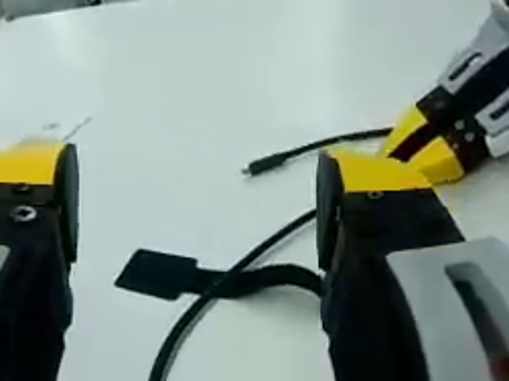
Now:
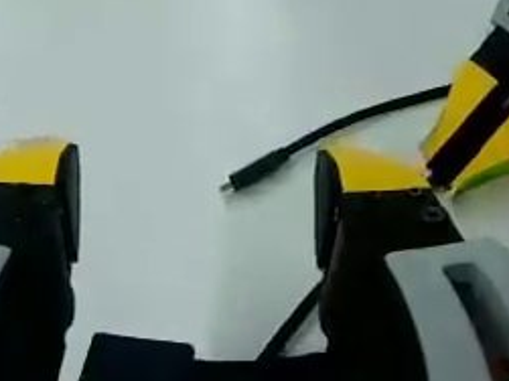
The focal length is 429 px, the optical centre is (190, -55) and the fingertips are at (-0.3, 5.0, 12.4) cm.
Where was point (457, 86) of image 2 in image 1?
[400, 124]
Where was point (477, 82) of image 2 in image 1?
[413, 122]
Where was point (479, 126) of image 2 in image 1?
[405, 153]
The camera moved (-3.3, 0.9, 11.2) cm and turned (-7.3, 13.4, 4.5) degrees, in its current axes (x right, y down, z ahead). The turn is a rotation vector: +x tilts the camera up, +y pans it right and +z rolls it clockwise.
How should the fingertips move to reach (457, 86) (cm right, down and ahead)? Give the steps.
Same point in image 1: (400, 124)
Lens distortion: large, but it mostly cancels out here
Corrected for the turn = (400, 124) rotated by (7.3, -13.4, -4.5) degrees = (290, 40)
Disparity in x = 290 - 457 = -167 px
Pixels from centre = 290 - 190 = 100 px
Depth = (focal length · move right - pixels from centre · move ahead) / disparity = (429 · (-3.3) - 100 · 11.2) / (-167) = (-1415.7 - 1120) / (-167) = -2535.7 / (-167) = 15.2 cm
Right of the camera ≈ 11.5 cm
Down from the camera ≈ 6.1 cm
Offset = (right, down, depth) - fingertips = (11.5, 6.1, 15.2) - (-0.3, 5.0, 12.4) = (11.8, 1.1, 2.8) cm
Between the fingers? no
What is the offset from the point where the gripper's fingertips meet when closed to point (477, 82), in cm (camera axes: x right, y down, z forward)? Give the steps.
Same point in image 1: (413, 122)
Lens distortion: large, but it mostly cancels out here
Corrected for the turn = (413, 122) rotated by (7.3, -13.4, -4.5) degrees = (301, 37)
Disparity in x = 301 - 477 = -176 px
Pixels from centre = 301 - 190 = 111 px
Depth = (focal length · move right - pixels from centre · move ahead) / disparity = (429 · (-3.3) - 111 · 11.2) / (-176) = (-1415.7 - 1243.2) / (-176) = -2658.9 / (-176) = 15.1 cm
Right of the camera ≈ 12.6 cm
Down from the camera ≈ 6.0 cm
Offset = (right, down, depth) - fingertips = (12.6, 6.0, 15.1) - (-0.3, 5.0, 12.4) = (12.9, 1.0, 2.7) cm
Between the fingers? no
